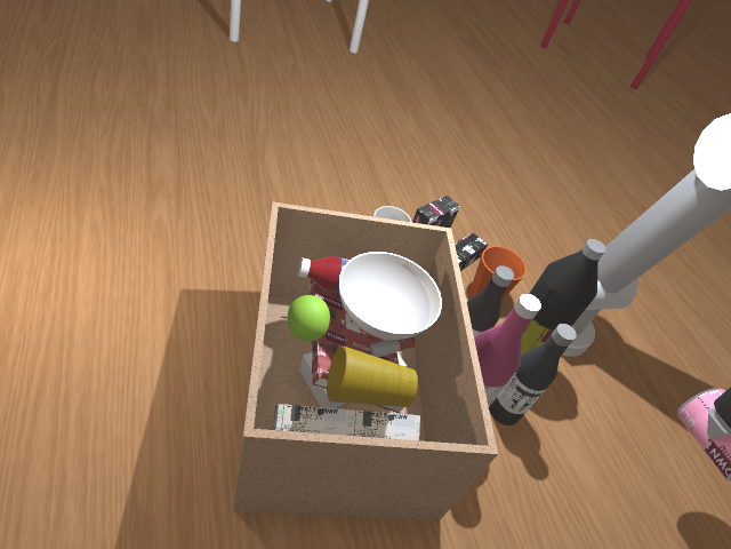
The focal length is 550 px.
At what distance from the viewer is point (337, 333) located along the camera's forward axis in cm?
84.9

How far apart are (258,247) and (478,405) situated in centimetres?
58.1

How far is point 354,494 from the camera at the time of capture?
0.738 m

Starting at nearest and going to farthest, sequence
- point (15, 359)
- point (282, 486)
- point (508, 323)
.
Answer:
point (282, 486)
point (508, 323)
point (15, 359)

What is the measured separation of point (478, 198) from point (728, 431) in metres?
0.804

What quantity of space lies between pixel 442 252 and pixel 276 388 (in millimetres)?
354

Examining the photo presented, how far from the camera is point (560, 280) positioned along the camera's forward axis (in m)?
0.865

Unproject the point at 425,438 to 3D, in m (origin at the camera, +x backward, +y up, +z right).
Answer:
(-0.899, -0.266, 0.097)

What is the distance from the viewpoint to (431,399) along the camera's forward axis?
0.896 meters

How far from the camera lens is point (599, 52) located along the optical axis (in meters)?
2.297

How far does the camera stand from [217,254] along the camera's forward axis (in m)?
1.075

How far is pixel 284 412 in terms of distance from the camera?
77.4 cm

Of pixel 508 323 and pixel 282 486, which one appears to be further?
pixel 508 323

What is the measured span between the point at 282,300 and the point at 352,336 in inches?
8.60

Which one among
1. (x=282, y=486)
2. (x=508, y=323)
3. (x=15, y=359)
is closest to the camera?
(x=282, y=486)

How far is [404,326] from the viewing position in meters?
0.855

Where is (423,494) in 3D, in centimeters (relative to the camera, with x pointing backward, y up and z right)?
(-74.6, -29.6, 7.8)

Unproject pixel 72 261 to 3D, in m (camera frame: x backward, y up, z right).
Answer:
(-0.988, 0.023, -0.522)

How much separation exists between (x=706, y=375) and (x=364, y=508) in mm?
808

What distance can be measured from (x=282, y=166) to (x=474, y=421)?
81.2cm

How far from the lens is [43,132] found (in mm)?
1203

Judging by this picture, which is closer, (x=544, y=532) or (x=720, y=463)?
(x=720, y=463)
